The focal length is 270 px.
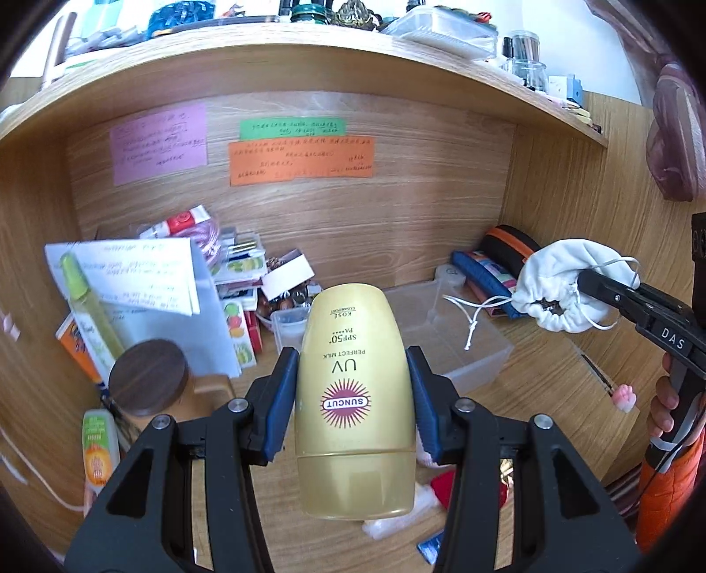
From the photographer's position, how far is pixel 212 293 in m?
0.259

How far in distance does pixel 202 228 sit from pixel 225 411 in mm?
271

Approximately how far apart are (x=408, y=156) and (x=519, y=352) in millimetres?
368

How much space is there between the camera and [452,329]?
38.8cm

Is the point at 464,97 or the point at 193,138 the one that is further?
the point at 193,138

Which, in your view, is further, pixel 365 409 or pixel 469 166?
pixel 469 166

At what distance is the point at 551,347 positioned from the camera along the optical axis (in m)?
0.378

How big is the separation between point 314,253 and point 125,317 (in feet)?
0.974

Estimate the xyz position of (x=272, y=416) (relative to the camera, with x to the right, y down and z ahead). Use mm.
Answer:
(-25, 40, 74)

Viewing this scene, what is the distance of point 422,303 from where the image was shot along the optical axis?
41.5 centimetres

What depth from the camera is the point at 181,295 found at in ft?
0.659

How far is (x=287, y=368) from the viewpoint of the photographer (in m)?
0.098

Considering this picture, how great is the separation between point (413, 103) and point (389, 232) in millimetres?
224

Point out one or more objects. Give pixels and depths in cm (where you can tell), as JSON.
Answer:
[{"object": "counter", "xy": [552, 397], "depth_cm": 29.3}, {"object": "yellow sunscreen bottle", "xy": [355, 397], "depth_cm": 8.8}, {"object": "clear plastic bin", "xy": [441, 335]}, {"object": "brown lidded mug", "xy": [148, 384], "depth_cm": 17.2}, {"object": "red pouch", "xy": [446, 485], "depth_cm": 19.7}]

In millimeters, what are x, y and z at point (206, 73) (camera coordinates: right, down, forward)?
(-115, -167, 140)

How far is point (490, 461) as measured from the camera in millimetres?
50

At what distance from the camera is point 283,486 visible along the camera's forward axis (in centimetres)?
21.1

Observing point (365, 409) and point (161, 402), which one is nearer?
point (365, 409)
